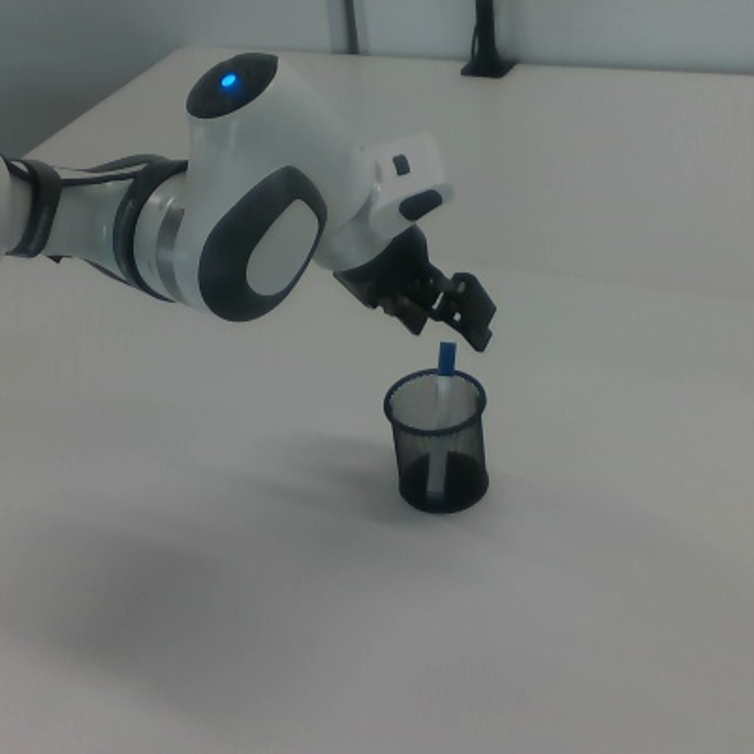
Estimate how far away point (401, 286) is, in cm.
90.4
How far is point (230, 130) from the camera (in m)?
0.75
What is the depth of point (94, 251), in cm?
82.3
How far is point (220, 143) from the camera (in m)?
0.76
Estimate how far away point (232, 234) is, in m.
0.75
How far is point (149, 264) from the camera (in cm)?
79.1
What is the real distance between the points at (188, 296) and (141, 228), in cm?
6.1
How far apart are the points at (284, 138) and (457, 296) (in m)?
0.21
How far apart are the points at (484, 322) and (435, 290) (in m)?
0.05
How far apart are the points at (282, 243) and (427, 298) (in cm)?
19.9
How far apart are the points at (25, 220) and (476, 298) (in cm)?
36.2
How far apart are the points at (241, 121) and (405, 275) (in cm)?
21.3
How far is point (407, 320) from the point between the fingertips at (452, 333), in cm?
4.2
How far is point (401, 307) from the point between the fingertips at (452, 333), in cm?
5.1
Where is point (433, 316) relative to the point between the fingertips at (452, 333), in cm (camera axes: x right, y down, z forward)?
-2.4, -1.6, -7.2
